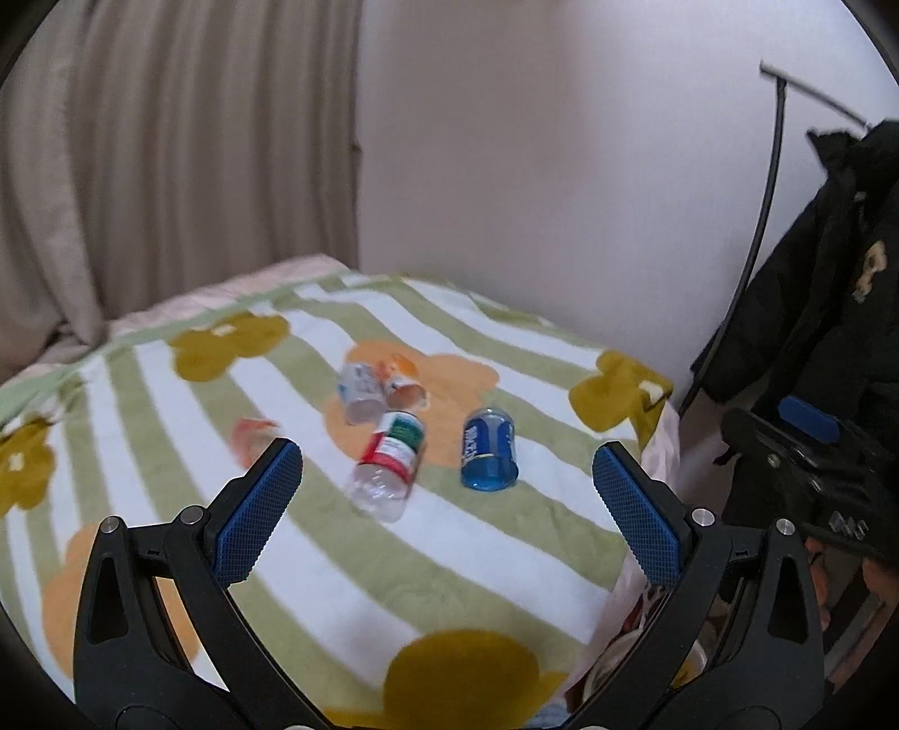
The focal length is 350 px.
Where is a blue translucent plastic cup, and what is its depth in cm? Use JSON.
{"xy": [487, 455], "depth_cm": 40.2}
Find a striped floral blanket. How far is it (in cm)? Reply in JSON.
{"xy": [314, 556], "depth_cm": 32.4}
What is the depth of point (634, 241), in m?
0.727
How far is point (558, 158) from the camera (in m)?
0.747
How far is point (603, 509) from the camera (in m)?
0.390
